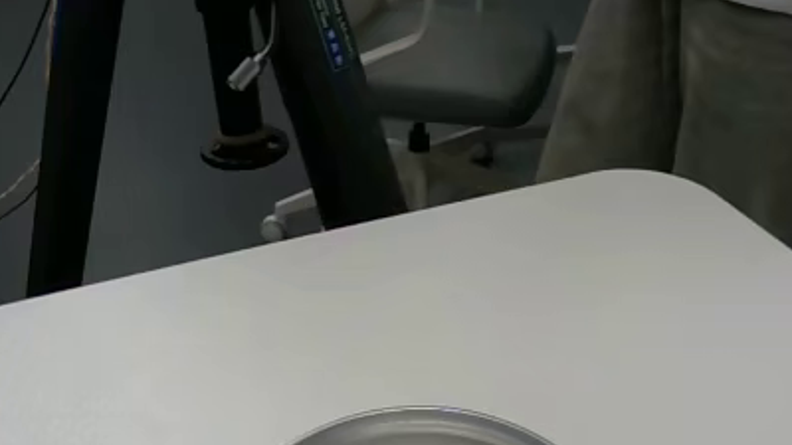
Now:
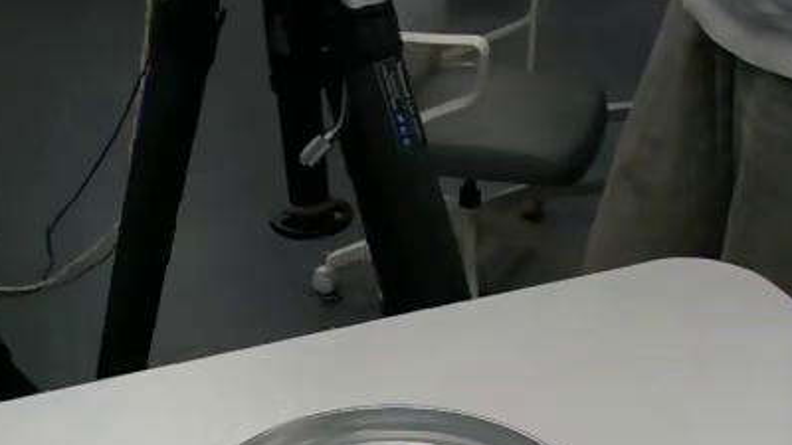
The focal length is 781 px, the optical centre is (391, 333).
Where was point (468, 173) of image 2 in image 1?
[416, 115]
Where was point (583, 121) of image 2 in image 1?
[531, 60]
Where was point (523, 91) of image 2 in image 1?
[471, 31]
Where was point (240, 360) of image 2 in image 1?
[156, 281]
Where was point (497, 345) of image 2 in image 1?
[430, 258]
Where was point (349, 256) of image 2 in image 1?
[297, 203]
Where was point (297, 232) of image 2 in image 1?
[230, 162]
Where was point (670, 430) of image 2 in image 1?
[607, 337]
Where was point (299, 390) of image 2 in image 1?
[219, 309]
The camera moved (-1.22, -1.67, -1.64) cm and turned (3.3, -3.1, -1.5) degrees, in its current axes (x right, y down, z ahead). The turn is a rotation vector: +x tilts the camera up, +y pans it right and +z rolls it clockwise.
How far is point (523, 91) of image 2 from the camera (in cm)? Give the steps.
In image 1: (471, 31)
Lens distortion: small
Without the rotation = (471, 31) rotated by (-3.3, 3.1, 1.5) degrees = (519, 82)
Disparity in y = 82 - 91 = -9 px, too small to triangulate
Depth: about 167.4 cm
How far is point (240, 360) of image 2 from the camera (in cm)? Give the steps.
In image 1: (156, 281)
Lens distortion: small
Without the rotation = (156, 281) rotated by (-3.3, 3.1, 1.5) degrees = (203, 321)
Disparity in y = 321 - 360 = -39 px
Pixels from centre = 321 - 333 = -12 px
Depth = (focal length * move down - pixels from centre * move ahead) / disparity = (781 * (-1.67) - (-12) * (-1.64)) / (-39) = (-1304.27 - 19.68) / (-39) = -1323.95 / (-39) = 33.9 cm
